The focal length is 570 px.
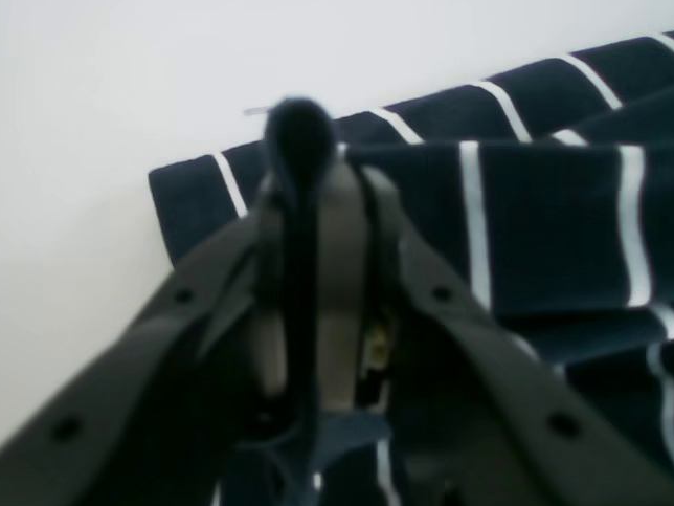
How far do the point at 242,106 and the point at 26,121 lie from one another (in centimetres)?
8.5

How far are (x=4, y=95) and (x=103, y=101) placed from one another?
42 millimetres

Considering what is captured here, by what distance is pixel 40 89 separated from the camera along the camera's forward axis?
0.214m

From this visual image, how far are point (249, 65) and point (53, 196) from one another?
0.087m

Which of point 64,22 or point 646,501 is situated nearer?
point 646,501

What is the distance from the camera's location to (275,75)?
0.669 feet

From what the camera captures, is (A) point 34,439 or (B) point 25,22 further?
(B) point 25,22

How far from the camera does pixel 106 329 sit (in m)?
0.196

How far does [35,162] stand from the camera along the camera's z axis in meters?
0.209

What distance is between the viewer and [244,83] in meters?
0.205

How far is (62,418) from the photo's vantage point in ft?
0.205

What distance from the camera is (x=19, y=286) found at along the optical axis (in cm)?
20.2

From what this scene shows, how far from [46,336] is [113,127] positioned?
7.9cm

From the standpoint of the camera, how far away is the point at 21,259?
204 millimetres

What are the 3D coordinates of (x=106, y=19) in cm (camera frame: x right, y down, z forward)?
(-9.0, -9.1, 21.6)

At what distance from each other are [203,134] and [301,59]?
0.147ft

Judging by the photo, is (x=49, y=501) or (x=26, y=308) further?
(x=26, y=308)

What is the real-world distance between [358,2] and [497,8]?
0.161ft

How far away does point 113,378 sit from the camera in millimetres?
68

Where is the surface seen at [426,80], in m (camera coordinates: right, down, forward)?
(0.031, -0.060, 0.196)

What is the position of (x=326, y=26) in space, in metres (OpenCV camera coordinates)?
(-0.004, -0.082, 0.205)
